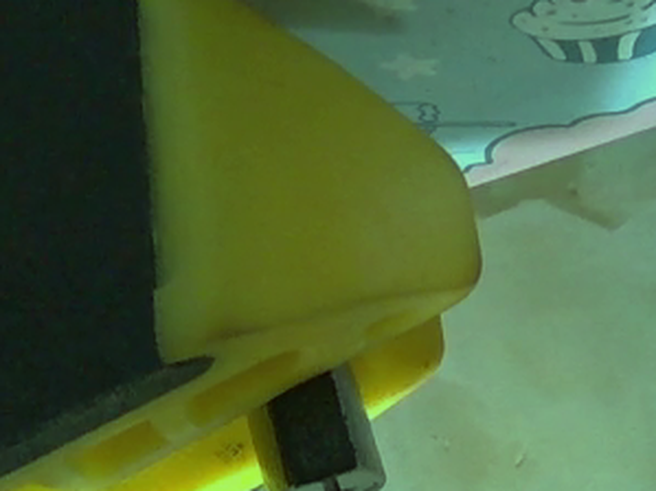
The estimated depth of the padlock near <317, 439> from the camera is 8.6 cm.
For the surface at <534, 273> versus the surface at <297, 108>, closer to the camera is the surface at <297, 108>.
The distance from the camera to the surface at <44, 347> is 6.6 cm.
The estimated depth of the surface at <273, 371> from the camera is 7.8 cm.
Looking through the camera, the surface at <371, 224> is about 8.0 cm away.
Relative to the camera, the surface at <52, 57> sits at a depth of 7.3 cm.
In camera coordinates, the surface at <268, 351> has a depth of 7.4 cm.
